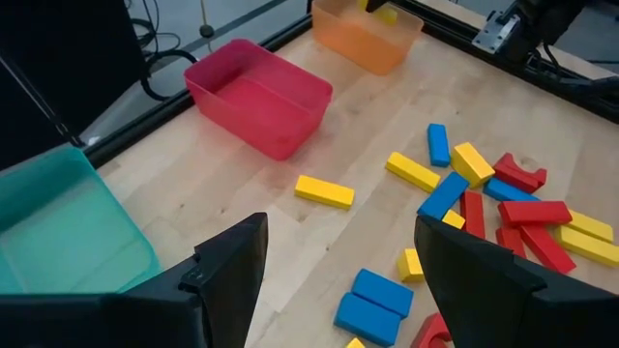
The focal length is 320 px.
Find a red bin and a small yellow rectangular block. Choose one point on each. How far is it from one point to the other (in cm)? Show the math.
Red bin: at (263, 98), depth ≈ 51.0 cm
Small yellow rectangular block: at (469, 163), depth ≈ 44.5 cm
Difference across the image ≈ 32.3 cm
Depth difference = 51.0 - 44.5 = 6.5 cm
Distance = √(difference across the image² + depth difference²) = √(32.3² + 6.5²) = 32.9 cm
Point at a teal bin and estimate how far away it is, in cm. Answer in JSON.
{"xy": [75, 249], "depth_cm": 34.5}
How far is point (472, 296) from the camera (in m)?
0.074
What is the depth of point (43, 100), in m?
1.191
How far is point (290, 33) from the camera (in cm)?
59.7
